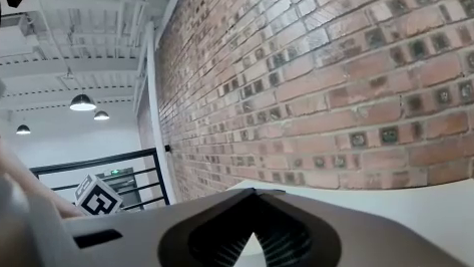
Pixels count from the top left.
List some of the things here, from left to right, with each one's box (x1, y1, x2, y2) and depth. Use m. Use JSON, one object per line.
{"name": "white metal frame", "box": [133, 21, 155, 112], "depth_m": 2.981}
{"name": "white metal frame", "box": [145, 25, 177, 204], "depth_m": 1.473}

